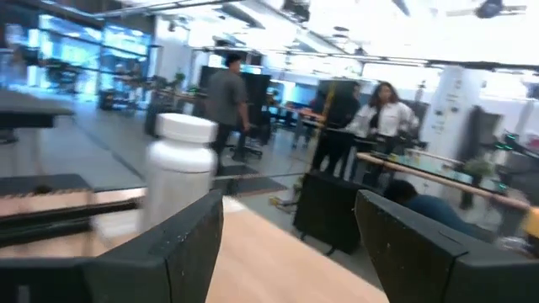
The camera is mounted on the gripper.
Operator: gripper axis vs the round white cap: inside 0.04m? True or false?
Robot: false
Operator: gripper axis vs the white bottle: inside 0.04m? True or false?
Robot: false
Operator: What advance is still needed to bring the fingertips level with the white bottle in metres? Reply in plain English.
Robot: About 0.137m, forward only.
